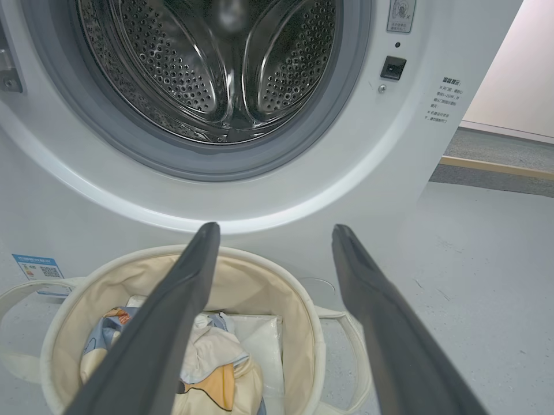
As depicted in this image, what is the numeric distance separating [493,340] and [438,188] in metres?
0.677

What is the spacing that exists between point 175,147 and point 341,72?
23.0 cm

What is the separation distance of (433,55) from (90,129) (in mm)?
395

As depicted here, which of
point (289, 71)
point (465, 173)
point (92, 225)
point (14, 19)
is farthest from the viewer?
point (465, 173)

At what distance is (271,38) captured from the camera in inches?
23.78

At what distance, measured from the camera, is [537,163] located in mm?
1213

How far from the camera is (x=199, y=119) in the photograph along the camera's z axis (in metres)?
0.708

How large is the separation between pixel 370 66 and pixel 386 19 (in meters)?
0.045

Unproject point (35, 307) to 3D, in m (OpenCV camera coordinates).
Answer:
(-0.457, 0.189, 0.532)

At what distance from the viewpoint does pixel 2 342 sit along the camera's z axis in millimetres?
475

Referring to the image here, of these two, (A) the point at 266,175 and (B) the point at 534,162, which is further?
(B) the point at 534,162

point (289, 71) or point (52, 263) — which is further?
point (289, 71)

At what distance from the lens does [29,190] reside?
0.366m

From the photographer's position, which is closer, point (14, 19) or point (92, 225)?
point (14, 19)

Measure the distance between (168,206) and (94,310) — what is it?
0.162 metres

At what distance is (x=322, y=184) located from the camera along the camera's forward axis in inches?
15.54

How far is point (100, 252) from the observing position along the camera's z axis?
0.440m

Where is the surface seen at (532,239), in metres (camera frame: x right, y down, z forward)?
(0.892, 0.113, 0.946)

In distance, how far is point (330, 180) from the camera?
390 mm

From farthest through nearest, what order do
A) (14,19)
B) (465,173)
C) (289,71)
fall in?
(465,173) → (289,71) → (14,19)

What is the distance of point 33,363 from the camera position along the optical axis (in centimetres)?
29.3

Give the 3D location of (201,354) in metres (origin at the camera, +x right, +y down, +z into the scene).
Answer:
(-0.093, 0.179, 0.348)

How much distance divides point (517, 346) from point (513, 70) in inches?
50.35
